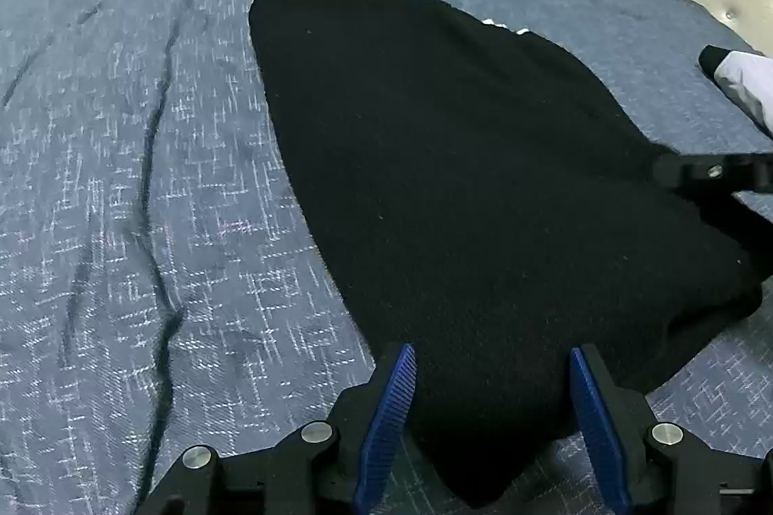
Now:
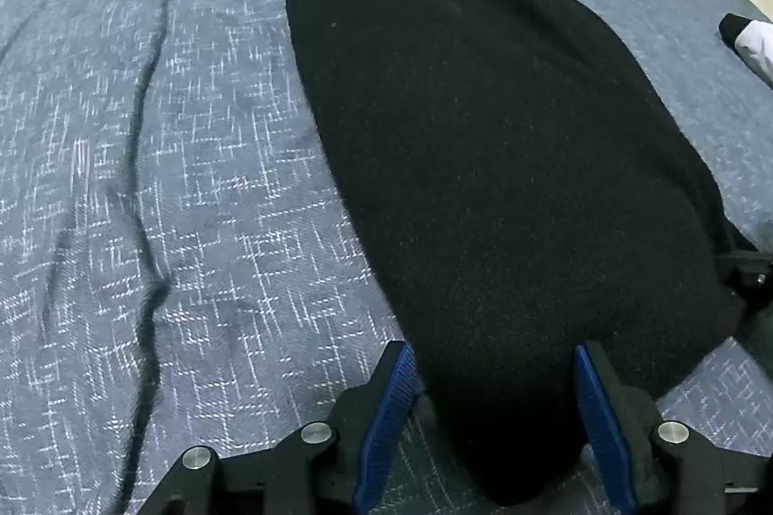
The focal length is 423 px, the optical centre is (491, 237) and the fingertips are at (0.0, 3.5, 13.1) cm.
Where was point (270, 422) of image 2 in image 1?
[271, 436]
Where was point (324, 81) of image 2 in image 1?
[296, 139]
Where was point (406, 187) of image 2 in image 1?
[384, 236]
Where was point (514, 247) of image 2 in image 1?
[497, 271]
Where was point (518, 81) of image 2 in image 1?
[493, 131]
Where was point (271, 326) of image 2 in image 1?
[273, 353]
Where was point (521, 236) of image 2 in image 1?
[503, 261]
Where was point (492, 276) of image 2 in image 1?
[477, 295]
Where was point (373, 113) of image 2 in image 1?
[348, 168]
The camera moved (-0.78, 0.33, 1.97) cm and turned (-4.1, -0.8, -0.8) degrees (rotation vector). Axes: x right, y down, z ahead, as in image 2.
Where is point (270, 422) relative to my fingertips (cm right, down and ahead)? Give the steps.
Match in image 1: (271, 436)
Lens distortion: too large to triangulate
Depth by eye ≈ 11.7 cm
Right of the camera ≈ -7.3 cm
Down from the camera ≈ 6.1 cm
From the fingertips = (right, down, depth) - fingertips = (-7.3, 6.1, 11.7) - (0.0, 3.5, 13.1) = (-7.3, 2.6, -1.4) cm
Is that point where the fingertips would close? no
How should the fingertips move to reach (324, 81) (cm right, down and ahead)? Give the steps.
Match in image 1: (296, 139)
Lens distortion: too large to triangulate
Depth by eye ≈ 17.0 cm
Right of the camera ≈ -7.5 cm
Down from the camera ≈ -7.0 cm
From the fingertips = (right, down, depth) - fingertips = (-7.5, -7.0, 17.0) - (0.0, 3.5, 13.1) = (-7.5, -10.5, 3.9) cm
Is that point where the fingertips would close? no
